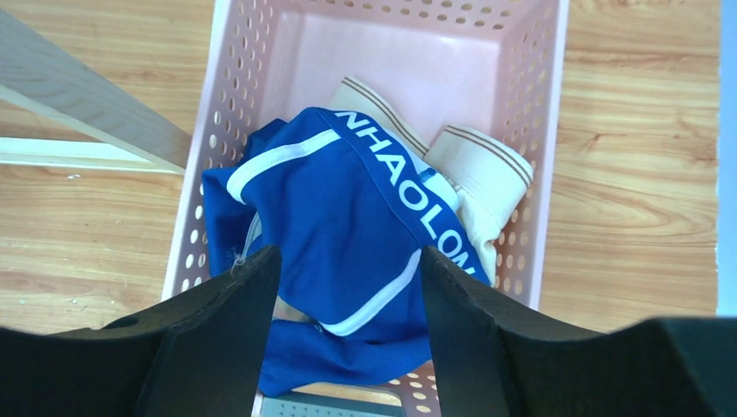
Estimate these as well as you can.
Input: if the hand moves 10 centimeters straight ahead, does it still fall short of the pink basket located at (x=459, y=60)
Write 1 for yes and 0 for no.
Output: 1
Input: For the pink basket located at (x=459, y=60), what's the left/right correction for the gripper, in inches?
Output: For the pink basket located at (x=459, y=60): 3.3 inches to the right.
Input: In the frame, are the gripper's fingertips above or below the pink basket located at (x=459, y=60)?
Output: In the frame, the gripper's fingertips are below the pink basket located at (x=459, y=60).
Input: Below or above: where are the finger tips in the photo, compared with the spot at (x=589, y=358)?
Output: The finger tips appear above the spot at (x=589, y=358) in the photo.
